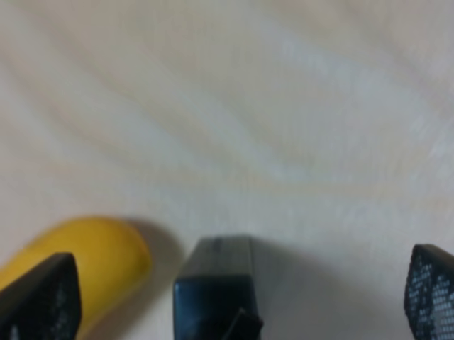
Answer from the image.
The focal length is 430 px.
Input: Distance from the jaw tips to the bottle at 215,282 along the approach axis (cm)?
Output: 3.3 cm
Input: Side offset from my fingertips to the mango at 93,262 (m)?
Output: left: 0.078 m
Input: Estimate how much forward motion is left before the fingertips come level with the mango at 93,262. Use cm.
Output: 10.4 cm
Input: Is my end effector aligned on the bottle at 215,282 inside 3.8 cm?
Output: yes
